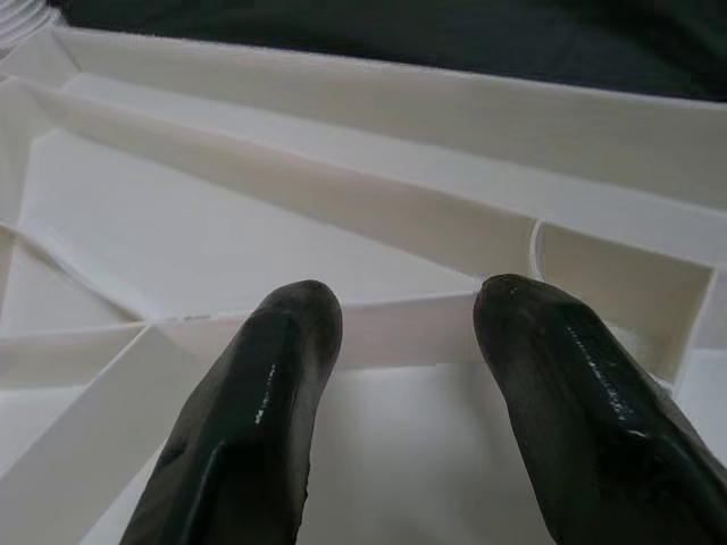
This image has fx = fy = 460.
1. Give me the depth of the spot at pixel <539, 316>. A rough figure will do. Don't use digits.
Seven centimetres.
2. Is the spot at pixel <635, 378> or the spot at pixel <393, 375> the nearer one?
The spot at pixel <635, 378>.
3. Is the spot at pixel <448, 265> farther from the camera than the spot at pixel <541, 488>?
Yes.
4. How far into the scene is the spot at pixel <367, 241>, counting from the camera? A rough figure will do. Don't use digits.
Sixteen centimetres.
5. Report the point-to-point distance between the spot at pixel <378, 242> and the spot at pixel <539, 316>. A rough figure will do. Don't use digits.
Nine centimetres.
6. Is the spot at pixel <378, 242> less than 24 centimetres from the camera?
Yes.
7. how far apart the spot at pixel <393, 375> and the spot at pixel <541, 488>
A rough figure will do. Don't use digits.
Five centimetres.
